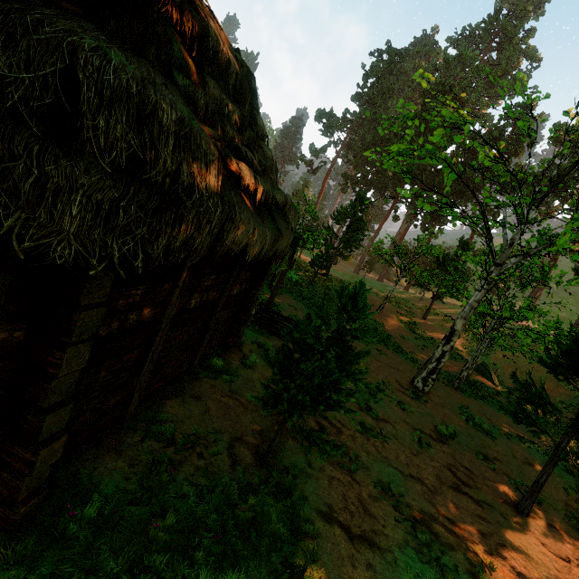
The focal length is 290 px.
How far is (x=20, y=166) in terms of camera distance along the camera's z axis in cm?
184

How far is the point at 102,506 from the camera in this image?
139 inches

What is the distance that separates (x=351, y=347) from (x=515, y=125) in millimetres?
53747

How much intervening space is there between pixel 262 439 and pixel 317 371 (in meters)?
2.61

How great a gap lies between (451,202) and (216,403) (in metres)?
12.0

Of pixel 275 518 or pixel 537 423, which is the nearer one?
pixel 275 518

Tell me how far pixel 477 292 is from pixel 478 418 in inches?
203

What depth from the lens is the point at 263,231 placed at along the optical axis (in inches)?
190

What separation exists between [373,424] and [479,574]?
384 centimetres

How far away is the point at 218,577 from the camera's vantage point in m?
3.41

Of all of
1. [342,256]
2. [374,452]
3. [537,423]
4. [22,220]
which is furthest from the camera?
[342,256]

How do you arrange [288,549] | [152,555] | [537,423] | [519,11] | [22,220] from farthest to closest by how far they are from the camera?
[519,11]
[537,423]
[288,549]
[152,555]
[22,220]

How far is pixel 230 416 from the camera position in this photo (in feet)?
19.9

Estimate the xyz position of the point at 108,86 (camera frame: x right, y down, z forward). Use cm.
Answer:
(-126, -141, 200)

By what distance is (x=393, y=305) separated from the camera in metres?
30.0

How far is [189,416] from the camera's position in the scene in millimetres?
5559

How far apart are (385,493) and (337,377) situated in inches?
153

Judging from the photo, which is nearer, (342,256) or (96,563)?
(96,563)

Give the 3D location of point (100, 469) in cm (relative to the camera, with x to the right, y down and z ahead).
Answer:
(-258, 246, 395)

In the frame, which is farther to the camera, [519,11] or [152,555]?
[519,11]

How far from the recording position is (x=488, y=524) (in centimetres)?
669

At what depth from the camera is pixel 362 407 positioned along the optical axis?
30.7ft

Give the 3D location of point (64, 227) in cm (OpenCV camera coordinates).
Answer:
(-151, -42, 194)
